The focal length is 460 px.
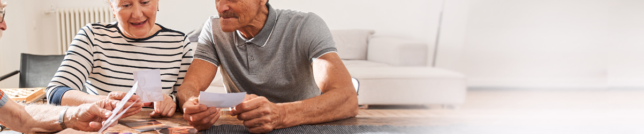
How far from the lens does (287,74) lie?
5.30ft

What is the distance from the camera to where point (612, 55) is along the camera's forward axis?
0.25 m

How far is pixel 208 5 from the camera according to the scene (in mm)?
4923

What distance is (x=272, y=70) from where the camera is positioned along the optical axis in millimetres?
1601

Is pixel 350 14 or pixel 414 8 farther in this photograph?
pixel 350 14

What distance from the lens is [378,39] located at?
4.23m

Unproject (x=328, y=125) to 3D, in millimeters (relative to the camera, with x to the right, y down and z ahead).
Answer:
(11, 146, 1152)

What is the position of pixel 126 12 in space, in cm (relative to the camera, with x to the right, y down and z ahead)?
(-68, -19, 150)

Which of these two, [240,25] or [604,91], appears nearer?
[604,91]

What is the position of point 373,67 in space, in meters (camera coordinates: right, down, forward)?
(0.42, 0.00, 4.05)

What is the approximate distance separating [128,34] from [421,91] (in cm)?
142

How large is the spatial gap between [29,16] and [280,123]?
4.46 m

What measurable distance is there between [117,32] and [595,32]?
163 cm

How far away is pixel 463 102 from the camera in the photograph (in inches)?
11.3

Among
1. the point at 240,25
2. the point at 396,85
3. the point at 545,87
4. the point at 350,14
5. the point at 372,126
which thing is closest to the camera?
the point at 545,87

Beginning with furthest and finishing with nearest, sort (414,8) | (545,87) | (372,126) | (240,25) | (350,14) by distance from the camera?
1. (350,14)
2. (240,25)
3. (372,126)
4. (414,8)
5. (545,87)

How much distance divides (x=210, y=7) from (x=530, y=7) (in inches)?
194

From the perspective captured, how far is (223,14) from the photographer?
1496 millimetres

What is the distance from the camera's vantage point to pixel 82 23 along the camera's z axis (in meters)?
4.75

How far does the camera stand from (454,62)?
31cm

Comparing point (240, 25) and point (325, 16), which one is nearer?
point (240, 25)

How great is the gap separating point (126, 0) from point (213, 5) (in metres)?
3.51

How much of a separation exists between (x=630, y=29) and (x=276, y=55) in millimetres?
1385
